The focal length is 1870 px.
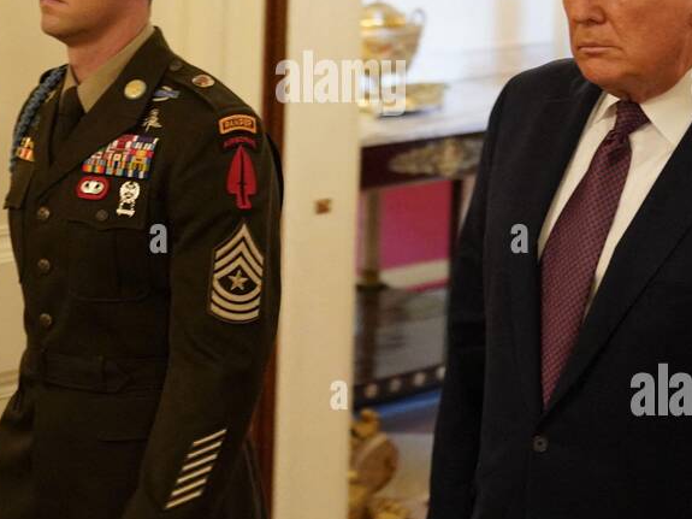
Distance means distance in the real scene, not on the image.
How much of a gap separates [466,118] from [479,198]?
126 inches

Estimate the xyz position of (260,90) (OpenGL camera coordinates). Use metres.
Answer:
(-0.16, 0.31, -3.44)

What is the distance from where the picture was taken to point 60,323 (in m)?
2.65

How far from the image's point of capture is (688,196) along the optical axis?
7.36ft

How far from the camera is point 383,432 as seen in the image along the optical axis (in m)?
5.41

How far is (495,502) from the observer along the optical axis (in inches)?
93.7

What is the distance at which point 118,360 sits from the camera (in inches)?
104

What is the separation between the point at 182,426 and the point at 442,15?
3804 mm

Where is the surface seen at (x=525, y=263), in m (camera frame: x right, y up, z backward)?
(0.22, 0.00, -2.34)

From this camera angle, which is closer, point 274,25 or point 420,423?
point 274,25

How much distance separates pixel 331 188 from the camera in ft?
11.7

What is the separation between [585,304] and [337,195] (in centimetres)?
132

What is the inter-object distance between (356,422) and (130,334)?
7.49 feet

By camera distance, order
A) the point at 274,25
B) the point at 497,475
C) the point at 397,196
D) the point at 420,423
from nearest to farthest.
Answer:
the point at 497,475
the point at 274,25
the point at 420,423
the point at 397,196

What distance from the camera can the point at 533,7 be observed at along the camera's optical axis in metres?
6.42

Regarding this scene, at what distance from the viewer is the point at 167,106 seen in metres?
2.63

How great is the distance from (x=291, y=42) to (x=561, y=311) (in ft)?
4.13

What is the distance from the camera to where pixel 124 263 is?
2.59 metres

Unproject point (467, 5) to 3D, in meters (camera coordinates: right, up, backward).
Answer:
(0.41, 0.85, -6.24)

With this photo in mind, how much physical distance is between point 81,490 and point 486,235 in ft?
2.37

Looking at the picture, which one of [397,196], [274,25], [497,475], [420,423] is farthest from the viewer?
[397,196]

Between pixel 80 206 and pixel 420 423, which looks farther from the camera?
pixel 420 423
